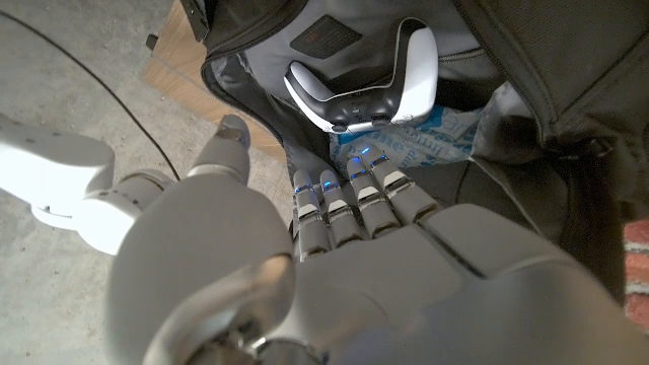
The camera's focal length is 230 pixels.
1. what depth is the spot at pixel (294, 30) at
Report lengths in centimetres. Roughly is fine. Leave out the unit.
20
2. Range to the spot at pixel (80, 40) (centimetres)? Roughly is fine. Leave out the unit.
60
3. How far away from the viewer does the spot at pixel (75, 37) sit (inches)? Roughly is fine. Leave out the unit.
24
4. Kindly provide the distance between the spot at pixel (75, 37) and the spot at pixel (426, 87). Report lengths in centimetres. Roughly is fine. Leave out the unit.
88
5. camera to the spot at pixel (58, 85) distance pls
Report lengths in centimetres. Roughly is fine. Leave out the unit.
60
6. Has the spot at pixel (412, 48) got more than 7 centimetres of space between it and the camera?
yes
